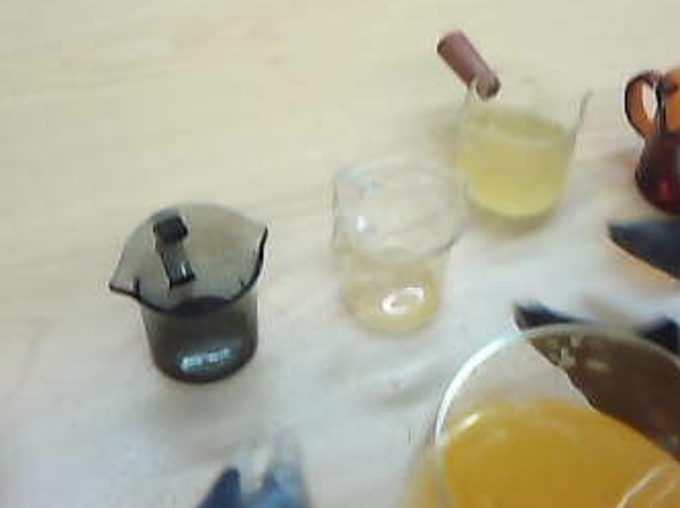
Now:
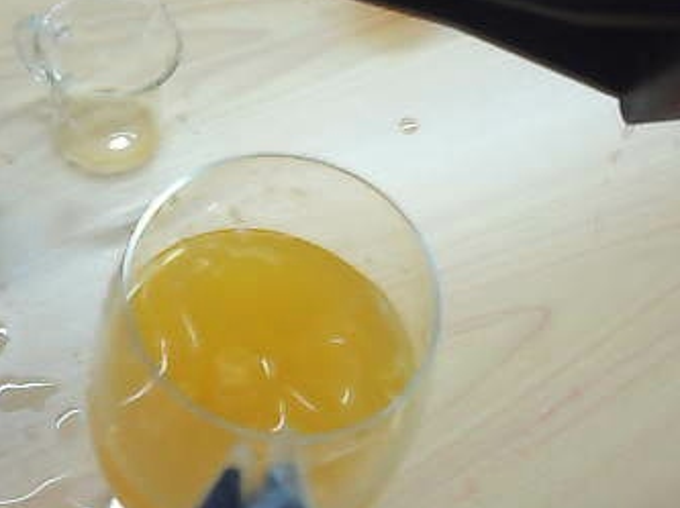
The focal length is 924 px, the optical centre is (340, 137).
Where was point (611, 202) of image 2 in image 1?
out of view
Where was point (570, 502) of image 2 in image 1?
out of view
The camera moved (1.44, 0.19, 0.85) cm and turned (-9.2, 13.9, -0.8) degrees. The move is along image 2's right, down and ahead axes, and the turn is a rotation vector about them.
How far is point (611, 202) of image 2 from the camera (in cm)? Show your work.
Same point in image 1: out of view, so can't triangulate
Depth by eye ≈ 48.0 cm
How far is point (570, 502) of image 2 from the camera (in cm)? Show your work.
Same point in image 1: out of view, so can't triangulate
Depth by eye ≈ 37.9 cm
